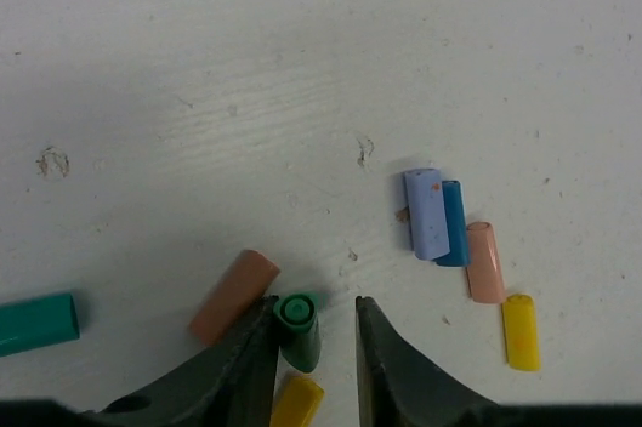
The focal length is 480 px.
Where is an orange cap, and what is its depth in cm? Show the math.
Position in the image: (483, 274)
Edges: (476, 222), (489, 302)
Span in pixels = sqrt((489 - 476)**2 + (302 - 222)**2) = 81 px
Actual span ~ 3.1 cm
Distance from the camera = focal length * actual span / span in pixels = 480 * 3.1 / 81 = 18.4 cm
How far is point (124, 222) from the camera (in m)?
0.13
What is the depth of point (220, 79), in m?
0.14
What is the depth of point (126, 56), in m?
0.12
